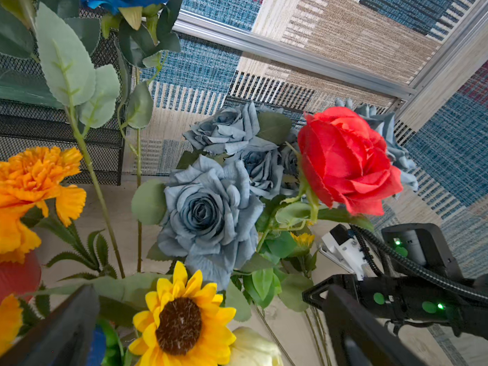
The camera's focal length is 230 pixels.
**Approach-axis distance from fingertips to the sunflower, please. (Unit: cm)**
3 cm

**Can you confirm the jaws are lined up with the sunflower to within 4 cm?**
no

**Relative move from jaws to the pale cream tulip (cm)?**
2 cm right, 9 cm down, 2 cm forward

